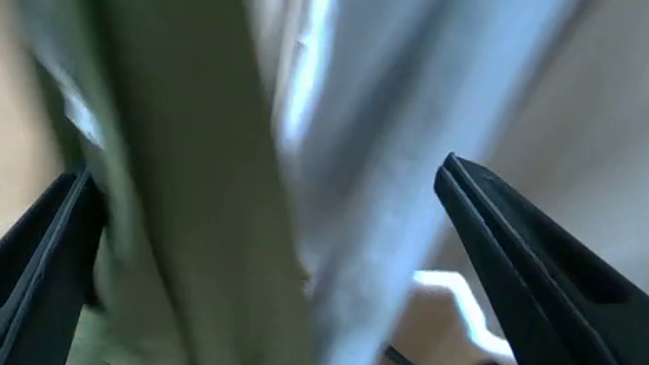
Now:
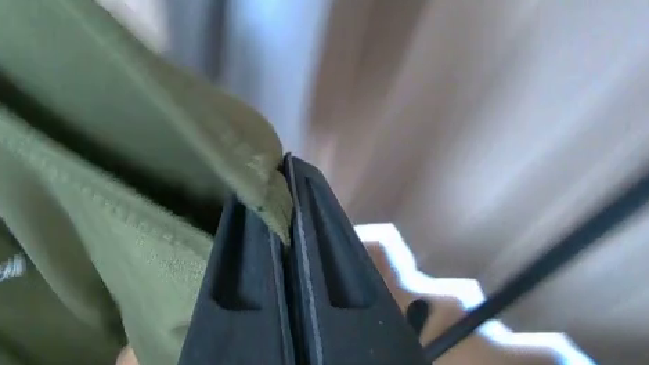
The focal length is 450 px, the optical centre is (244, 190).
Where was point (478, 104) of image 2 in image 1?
[596, 166]
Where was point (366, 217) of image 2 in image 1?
[439, 264]
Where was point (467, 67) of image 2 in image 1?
[591, 125]
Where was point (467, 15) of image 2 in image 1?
[602, 71]
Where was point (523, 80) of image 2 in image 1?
out of view
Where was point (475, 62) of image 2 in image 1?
[603, 122]
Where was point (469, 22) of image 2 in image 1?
[604, 78]
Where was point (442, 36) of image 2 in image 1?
[566, 89]
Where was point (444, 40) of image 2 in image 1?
[569, 94]
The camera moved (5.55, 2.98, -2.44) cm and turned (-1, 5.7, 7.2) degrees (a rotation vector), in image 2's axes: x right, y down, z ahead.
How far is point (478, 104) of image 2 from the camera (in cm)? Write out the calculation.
Match in image 1: (596, 166)
Lens distortion: too large to triangulate
Depth by eye ≈ 65.2 cm
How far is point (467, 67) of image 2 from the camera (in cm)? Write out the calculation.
Match in image 1: (591, 125)
Lens distortion: too large to triangulate
Depth by eye ≈ 62.0 cm
